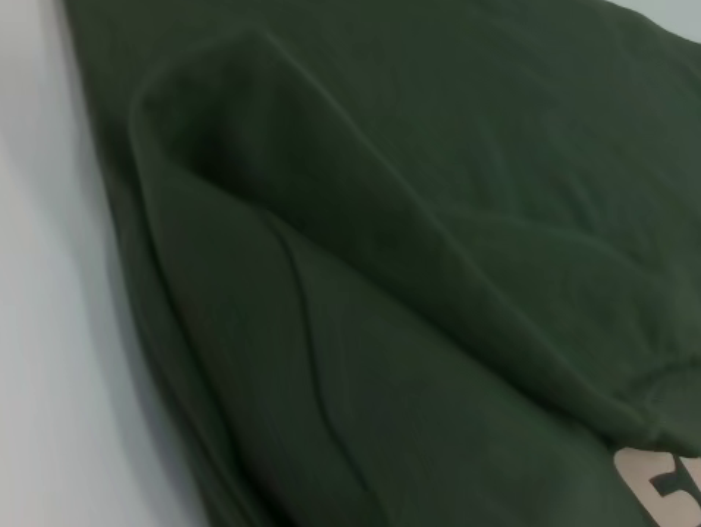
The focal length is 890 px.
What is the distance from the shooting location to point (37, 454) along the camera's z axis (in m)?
0.187

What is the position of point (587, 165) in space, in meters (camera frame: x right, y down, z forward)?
(0.110, -0.046, 0.417)

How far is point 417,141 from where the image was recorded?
34.9cm

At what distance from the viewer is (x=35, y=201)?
0.229 m

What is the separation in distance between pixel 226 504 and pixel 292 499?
15 millimetres

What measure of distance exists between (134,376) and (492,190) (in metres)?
0.187

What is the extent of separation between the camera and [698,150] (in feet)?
1.669

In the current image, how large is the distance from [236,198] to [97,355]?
5.9cm

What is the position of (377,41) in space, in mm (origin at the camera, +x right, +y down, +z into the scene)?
(11, -93, 380)

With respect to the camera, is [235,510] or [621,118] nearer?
[235,510]

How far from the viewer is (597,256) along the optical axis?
14.08 inches

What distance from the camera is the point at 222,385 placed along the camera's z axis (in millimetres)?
217

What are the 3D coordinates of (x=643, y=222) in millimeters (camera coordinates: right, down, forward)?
(134, -19, 412)

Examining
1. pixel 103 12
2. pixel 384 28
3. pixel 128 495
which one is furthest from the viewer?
pixel 384 28

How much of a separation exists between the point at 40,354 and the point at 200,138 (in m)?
0.075

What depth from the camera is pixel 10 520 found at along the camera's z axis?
176 mm

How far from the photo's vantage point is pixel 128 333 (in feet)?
0.723

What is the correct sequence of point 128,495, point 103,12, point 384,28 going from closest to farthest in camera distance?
point 128,495, point 103,12, point 384,28

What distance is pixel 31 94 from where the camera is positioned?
25.1cm

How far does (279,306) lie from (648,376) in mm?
161

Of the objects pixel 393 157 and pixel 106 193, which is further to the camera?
pixel 393 157

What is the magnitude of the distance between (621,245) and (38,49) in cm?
24.4
